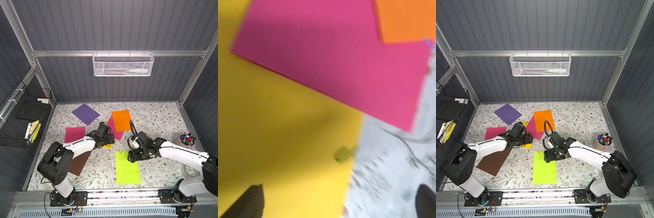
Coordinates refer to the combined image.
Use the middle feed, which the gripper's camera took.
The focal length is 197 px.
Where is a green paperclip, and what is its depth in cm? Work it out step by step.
Position in the image: (343, 154)
Edge pixels: (334, 159), (356, 148)
Apparent span = sqrt((356 - 334)^2 + (159 - 148)^2) = 25 px
True span: about 1.8 cm
Depth = focal length * true span / apparent span = 197 * 1.8 / 25 = 14.2 cm
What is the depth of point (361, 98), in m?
0.153
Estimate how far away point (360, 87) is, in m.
0.154
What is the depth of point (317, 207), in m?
0.136
